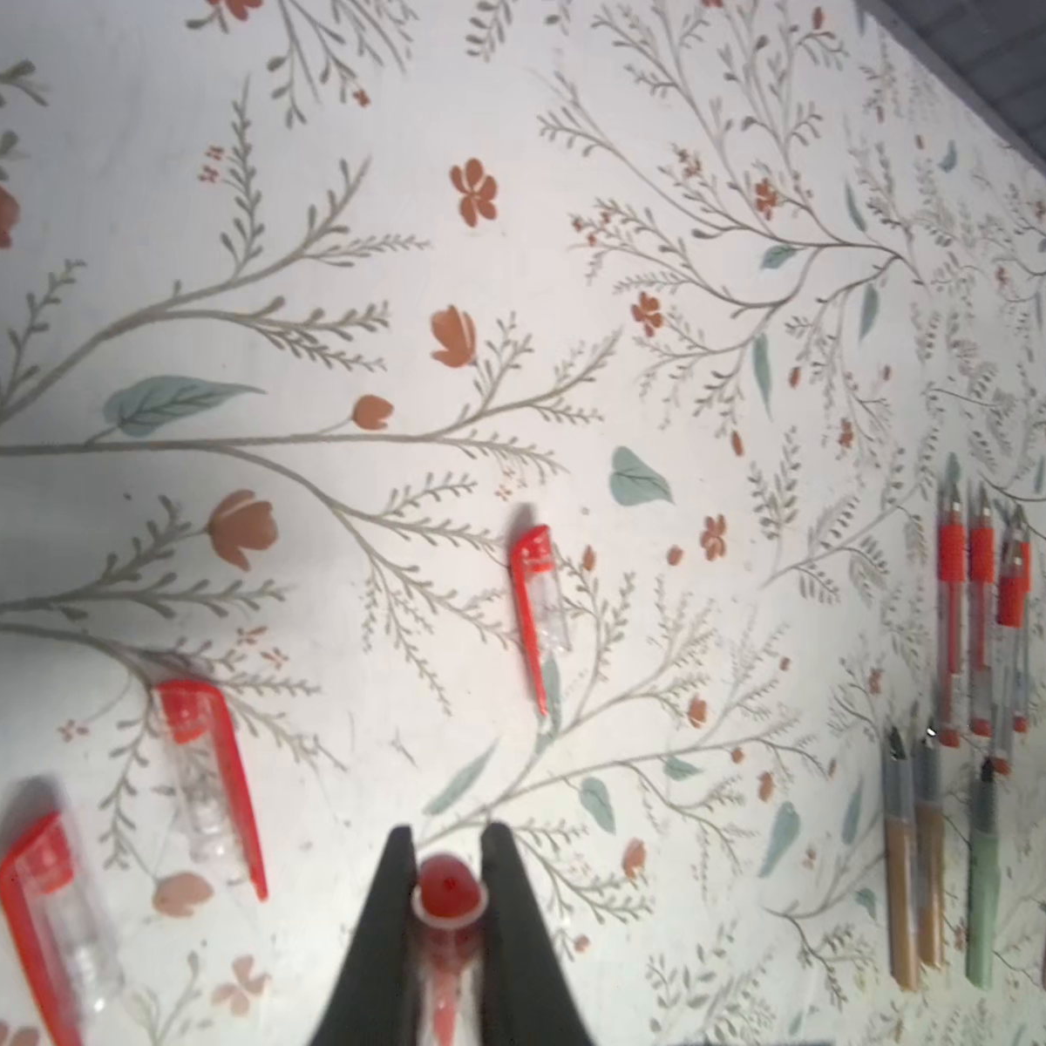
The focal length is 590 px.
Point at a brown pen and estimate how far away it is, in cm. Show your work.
Position in the image: (899, 786)
Endpoints: (895, 728), (905, 989)
Apparent size = √((905 − 895)² + (989 − 728)²) = 261 px
Physical size ≈ 12.4 cm
Distance = focal length × physical size / apparent size = 590 × 12.4 / 261 = 28.0 cm
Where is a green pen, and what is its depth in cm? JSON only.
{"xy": [987, 862], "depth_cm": 33.8}
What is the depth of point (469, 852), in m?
0.16
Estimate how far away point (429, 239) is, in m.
0.16
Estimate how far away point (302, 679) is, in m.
0.14
